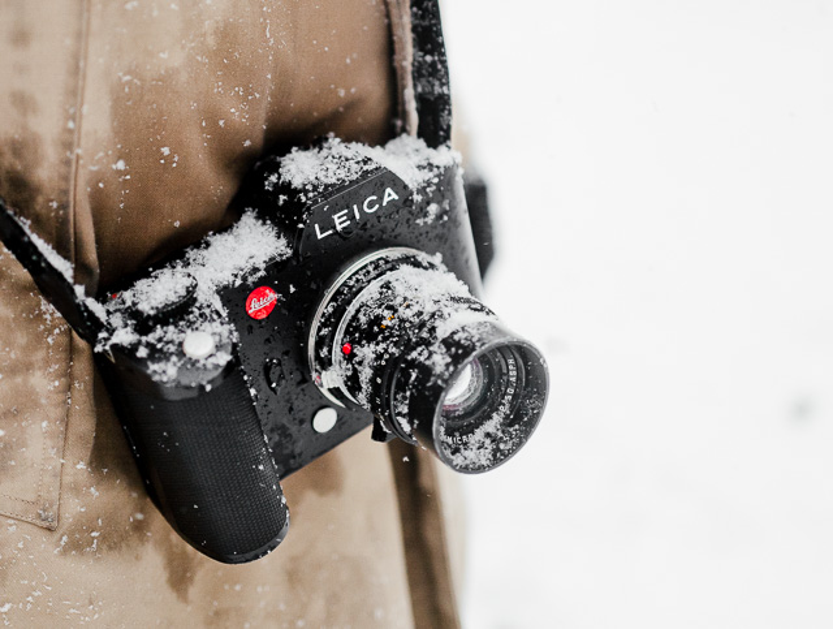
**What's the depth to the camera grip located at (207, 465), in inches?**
14.0 in.

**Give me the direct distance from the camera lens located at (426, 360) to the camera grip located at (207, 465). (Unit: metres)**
0.079 m.

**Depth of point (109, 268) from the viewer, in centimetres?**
34.9 cm.

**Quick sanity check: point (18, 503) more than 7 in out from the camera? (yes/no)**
Yes.

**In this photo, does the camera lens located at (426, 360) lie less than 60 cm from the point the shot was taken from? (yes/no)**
Yes.

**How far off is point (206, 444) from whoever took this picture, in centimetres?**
35.1 cm.

